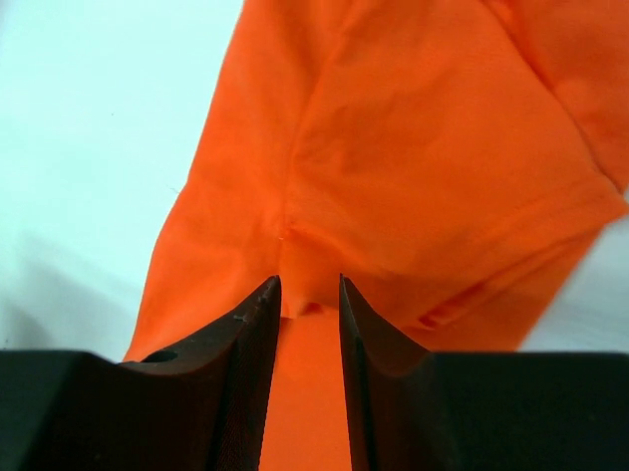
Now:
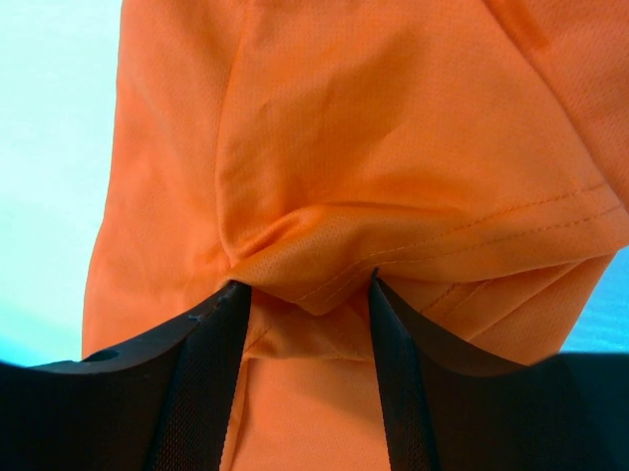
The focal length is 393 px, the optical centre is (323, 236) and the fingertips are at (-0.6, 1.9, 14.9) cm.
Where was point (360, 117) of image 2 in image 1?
[413, 125]
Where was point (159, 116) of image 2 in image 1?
[252, 107]
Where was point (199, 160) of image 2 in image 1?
[279, 144]
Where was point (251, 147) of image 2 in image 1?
[325, 138]
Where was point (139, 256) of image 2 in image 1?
[211, 216]
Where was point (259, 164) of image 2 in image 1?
[329, 152]
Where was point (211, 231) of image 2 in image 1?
[277, 200]
